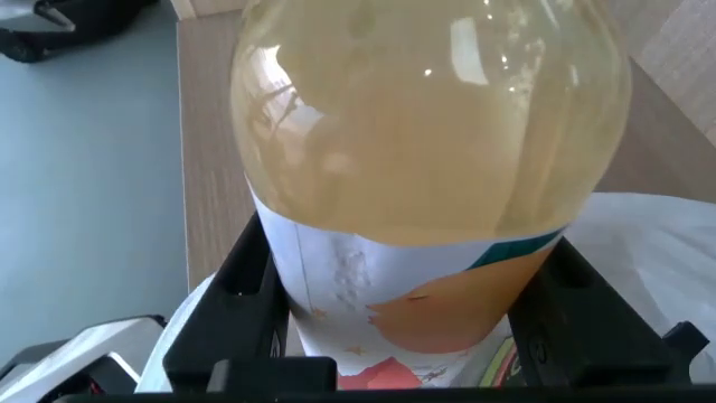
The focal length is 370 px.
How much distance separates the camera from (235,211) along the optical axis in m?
0.277

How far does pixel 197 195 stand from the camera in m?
0.283

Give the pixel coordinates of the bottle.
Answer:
(425, 123)

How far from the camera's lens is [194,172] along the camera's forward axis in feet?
0.957

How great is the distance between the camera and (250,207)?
28.0 centimetres

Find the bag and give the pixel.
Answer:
(660,235)
